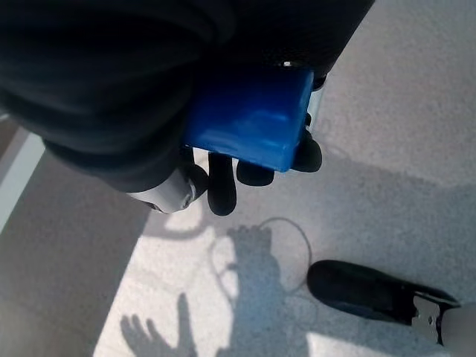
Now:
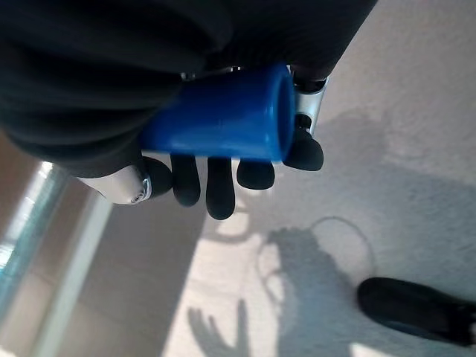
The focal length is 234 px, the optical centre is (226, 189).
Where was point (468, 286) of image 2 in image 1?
[408, 269]
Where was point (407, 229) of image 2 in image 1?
[356, 214]
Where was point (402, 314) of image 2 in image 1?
[349, 295]
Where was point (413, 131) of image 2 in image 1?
[366, 123]
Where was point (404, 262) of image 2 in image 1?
[352, 245]
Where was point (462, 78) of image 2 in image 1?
[412, 81]
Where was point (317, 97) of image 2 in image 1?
on the gripper
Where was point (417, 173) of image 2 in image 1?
[368, 162]
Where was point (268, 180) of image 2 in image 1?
on the gripper
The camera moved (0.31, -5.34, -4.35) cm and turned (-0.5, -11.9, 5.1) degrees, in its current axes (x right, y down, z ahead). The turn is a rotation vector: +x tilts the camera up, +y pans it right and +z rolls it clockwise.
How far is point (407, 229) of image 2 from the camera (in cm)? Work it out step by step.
In image 1: (356, 214)
Lens distortion: small
With the camera's turn undone = (356, 214) rotated by (0.5, 11.9, -5.1) degrees = (431, 200)
Parallax in y = 200 - 229 = -29 px
Pixels from centre = 200 - 189 = 11 px
Depth = (focal length * move down - pixels from centre * move ahead) / parallax = (234 * (-5.34) - 11 * (-4.35)) / (-29) = (-1249.56 - (-47.85)) / (-29) = -1201.71 / (-29) = 41.4 cm
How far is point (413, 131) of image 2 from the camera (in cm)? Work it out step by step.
In image 1: (366, 123)
Lens distortion: small
With the camera's turn undone = (366, 123) rotated by (0.5, 11.9, -5.1) degrees = (435, 93)
Parallax in y = 93 - 131 = -38 px
Pixels from centre = 93 - 189 = -96 px
Depth = (focal length * move down - pixels from centre * move ahead) / parallax = (234 * (-5.34) - (-96) * (-4.35)) / (-38) = (-1249.56 - 417.6) / (-38) = -1667.16 / (-38) = 43.9 cm
